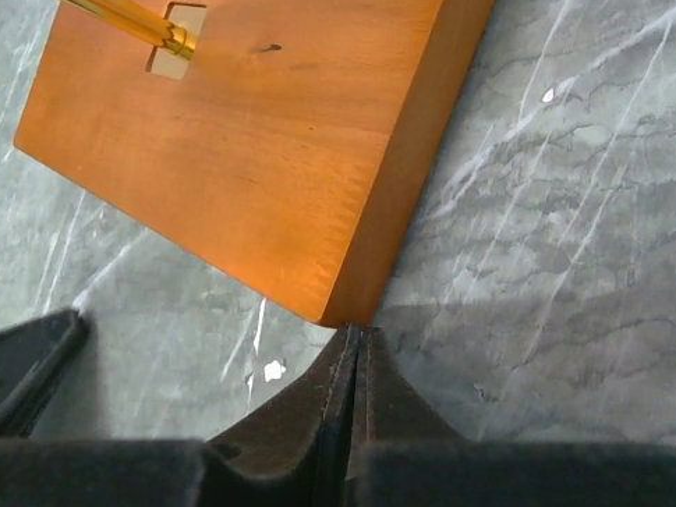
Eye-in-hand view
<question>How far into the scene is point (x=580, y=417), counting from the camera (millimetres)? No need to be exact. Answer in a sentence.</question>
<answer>Point (x=580, y=417) sits 118 mm from the camera.</answer>
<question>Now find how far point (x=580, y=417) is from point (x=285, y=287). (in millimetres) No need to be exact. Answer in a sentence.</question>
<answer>The real-world distance between point (x=285, y=287) and point (x=580, y=417) is approximately 75 mm.</answer>
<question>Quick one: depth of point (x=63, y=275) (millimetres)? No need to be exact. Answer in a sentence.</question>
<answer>Measured from the camera, point (x=63, y=275) is 273 mm away.</answer>
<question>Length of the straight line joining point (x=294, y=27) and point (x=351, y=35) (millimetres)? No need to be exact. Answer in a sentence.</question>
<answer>As the crow flies, point (x=294, y=27) to point (x=351, y=35) is 23 mm.</answer>
